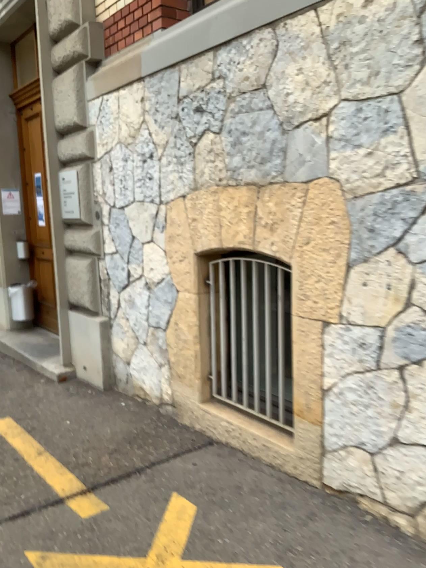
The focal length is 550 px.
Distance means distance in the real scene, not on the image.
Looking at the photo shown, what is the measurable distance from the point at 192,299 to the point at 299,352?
101cm

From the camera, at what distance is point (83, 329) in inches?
186

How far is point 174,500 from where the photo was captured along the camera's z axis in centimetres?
262

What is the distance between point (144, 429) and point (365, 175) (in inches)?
91.9

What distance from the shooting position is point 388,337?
2.33m

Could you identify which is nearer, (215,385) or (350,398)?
(350,398)

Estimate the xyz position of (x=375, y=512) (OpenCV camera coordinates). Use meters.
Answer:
(0.74, 1.04, 2.49)

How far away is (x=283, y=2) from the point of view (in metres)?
2.61

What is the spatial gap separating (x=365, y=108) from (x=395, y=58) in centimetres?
23

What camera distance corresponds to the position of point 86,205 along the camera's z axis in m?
4.62

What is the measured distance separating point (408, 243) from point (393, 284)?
0.18m

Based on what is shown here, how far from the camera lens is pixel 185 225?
137 inches

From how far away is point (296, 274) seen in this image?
272 centimetres

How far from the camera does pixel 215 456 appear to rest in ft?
10.7

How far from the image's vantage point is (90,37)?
4349 mm

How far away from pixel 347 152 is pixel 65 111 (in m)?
3.17

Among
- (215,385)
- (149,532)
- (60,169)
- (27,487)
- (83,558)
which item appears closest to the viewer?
(83,558)

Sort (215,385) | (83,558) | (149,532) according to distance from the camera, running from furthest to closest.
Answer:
(215,385), (149,532), (83,558)

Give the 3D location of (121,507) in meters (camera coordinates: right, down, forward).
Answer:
(-0.46, 1.13, 2.75)

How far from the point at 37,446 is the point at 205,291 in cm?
146

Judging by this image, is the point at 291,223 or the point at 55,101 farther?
the point at 55,101

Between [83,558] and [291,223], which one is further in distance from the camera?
[291,223]

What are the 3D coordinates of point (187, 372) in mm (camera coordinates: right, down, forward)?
(-172, 602, 3691)
